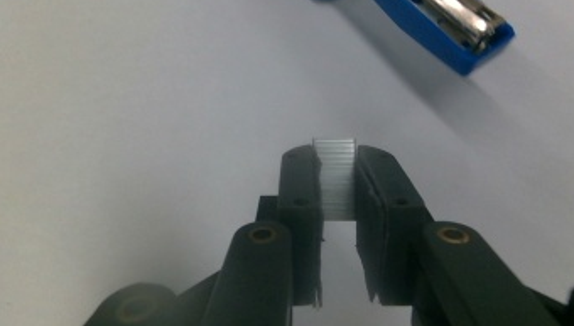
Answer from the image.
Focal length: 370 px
Range to the surface at (58, 86)? Answer in a sentence.
I'd say 18.9 cm.
Ranking the surface at (260, 80) and the surface at (414, 252) by distance from the camera, which comes out farther? Tell me briefly.
Probably the surface at (260, 80).
The surface at (54, 218) — depth? Tell me briefly.
Approximately 16.7 cm.
